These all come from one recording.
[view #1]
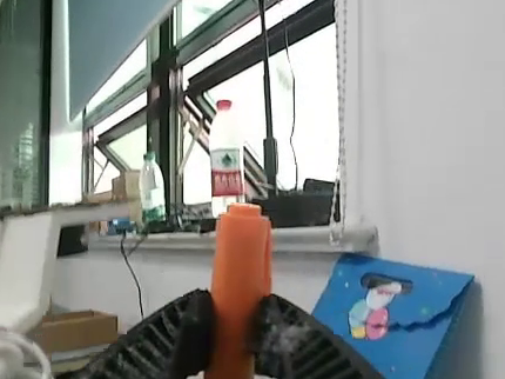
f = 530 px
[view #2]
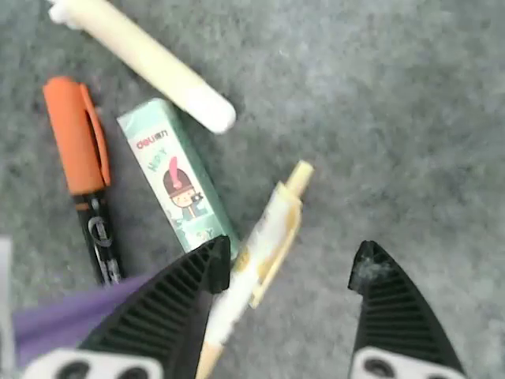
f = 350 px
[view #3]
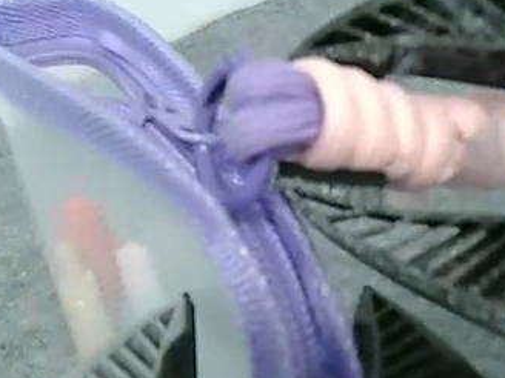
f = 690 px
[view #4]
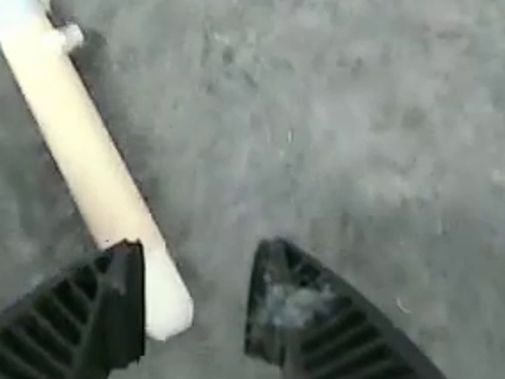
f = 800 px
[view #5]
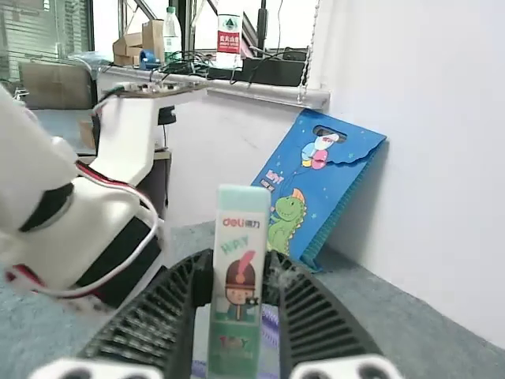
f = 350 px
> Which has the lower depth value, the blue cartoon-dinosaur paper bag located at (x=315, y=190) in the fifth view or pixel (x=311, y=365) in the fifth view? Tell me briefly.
The nearer one is pixel (x=311, y=365) in the fifth view.
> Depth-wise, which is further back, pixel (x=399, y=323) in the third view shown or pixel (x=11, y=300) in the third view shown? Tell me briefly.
The more distant is pixel (x=11, y=300) in the third view shown.
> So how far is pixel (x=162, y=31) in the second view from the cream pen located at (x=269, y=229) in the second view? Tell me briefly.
approx 8.1 cm
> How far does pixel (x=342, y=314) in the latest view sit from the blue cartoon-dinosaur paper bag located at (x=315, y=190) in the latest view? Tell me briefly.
Straight line: 46.7 cm.
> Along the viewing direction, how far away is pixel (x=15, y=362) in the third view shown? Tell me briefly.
Somewhere near 35.0 cm.
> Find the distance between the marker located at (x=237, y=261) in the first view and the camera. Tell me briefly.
I'd say 12.4 cm.
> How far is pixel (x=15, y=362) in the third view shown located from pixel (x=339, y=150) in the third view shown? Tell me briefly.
My estimate is 29.0 cm.
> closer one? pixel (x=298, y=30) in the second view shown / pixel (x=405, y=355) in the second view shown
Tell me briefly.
The nearer one is pixel (x=405, y=355) in the second view shown.
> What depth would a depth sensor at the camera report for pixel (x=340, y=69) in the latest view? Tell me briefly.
Depth: 58.9 cm.
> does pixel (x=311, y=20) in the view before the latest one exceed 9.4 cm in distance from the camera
Yes
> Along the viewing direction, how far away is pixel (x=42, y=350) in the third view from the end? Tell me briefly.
Roughly 35.3 cm.
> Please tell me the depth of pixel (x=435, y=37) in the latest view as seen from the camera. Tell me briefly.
I'd say 46.1 cm.
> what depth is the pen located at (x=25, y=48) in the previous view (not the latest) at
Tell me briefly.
Depth: 16.8 cm.
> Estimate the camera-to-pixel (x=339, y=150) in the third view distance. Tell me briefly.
The camera is 11.0 cm from pixel (x=339, y=150) in the third view.
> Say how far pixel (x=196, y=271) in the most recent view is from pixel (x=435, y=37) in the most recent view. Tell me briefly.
I get 48.0 cm.
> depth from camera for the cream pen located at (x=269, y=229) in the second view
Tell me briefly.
Maybe 12.7 cm.
